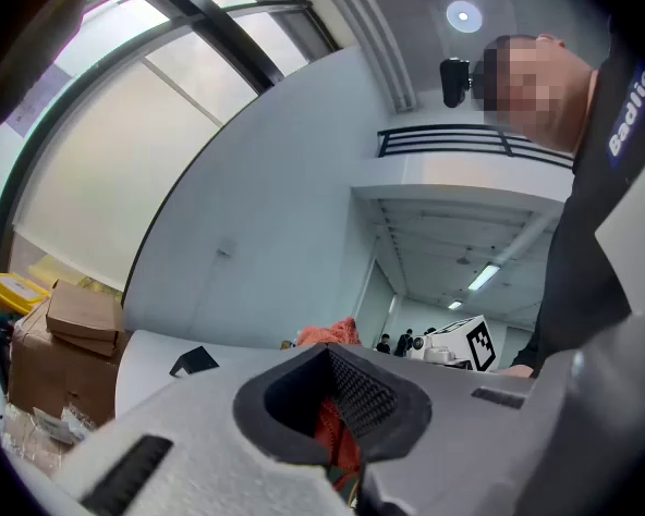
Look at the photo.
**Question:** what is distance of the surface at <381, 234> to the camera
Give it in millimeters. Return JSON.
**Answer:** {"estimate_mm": 2175}

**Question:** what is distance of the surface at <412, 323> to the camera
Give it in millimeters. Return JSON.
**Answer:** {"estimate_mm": 4013}

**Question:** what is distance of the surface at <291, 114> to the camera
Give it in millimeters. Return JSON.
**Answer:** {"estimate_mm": 882}

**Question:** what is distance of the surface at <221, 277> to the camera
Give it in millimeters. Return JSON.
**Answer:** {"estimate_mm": 768}

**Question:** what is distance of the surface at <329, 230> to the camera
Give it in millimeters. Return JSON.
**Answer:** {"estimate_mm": 1378}

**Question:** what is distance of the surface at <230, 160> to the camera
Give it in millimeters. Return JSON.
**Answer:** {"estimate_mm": 695}

